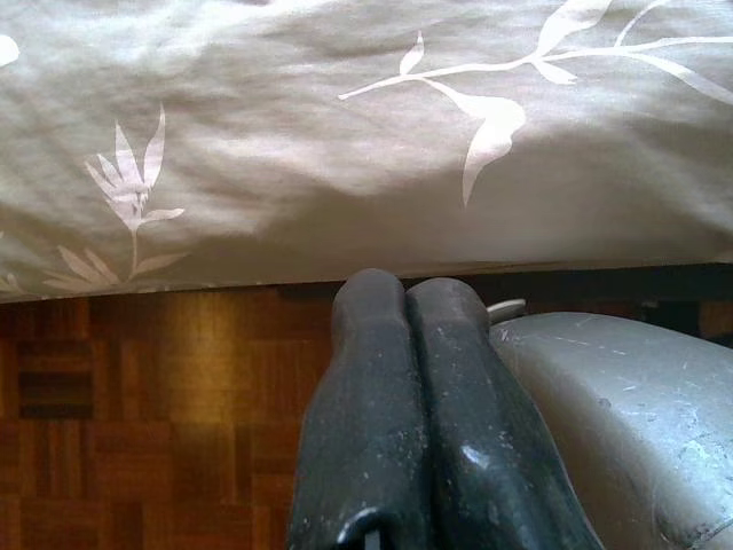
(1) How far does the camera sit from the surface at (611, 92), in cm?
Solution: 21.4 cm
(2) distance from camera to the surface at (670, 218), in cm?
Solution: 24.1 cm
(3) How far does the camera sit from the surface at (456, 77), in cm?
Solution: 22.4 cm
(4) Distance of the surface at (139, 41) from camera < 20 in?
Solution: yes
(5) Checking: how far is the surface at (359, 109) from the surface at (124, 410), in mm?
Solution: 741 mm
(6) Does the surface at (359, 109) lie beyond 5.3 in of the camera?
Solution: yes
